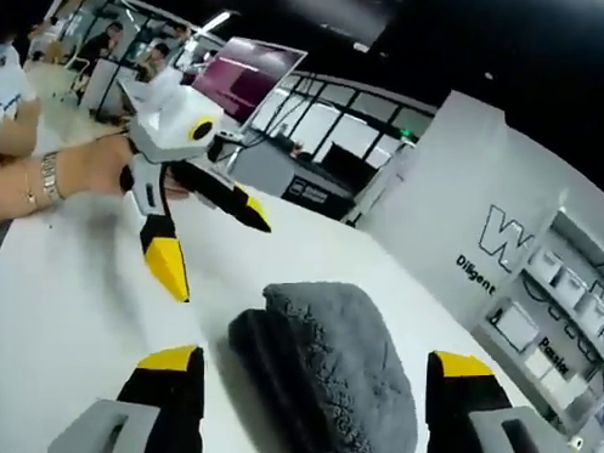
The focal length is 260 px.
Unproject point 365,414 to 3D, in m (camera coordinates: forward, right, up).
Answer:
(0.131, 0.041, -0.123)

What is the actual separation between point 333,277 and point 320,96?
5145 mm

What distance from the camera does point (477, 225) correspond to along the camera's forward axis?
2176mm

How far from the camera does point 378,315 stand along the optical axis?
0.727ft

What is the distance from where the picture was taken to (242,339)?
0.211 meters

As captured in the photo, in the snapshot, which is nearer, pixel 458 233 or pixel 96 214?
pixel 96 214

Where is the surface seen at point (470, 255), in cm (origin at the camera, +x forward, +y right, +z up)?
(217.4, 169.7, -28.0)

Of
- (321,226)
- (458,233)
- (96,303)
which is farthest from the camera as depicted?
(458,233)

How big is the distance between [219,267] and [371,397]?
25.1 cm

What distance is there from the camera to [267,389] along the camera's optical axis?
177mm

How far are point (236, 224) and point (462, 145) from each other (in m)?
2.788

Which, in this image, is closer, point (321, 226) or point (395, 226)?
point (321, 226)

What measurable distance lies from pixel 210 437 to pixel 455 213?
2.771 metres

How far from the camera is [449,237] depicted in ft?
7.698

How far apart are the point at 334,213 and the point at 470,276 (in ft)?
5.338

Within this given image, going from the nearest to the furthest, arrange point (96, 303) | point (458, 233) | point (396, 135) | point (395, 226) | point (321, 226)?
point (96, 303)
point (321, 226)
point (458, 233)
point (395, 226)
point (396, 135)

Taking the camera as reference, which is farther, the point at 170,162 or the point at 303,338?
the point at 170,162

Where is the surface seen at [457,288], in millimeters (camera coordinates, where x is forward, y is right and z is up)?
(2196, 1566, -615)

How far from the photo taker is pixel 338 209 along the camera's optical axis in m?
2.833

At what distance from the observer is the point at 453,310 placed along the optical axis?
2163mm

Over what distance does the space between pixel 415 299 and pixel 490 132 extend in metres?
2.539

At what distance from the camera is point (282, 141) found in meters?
2.636

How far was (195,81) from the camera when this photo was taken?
24.80 inches
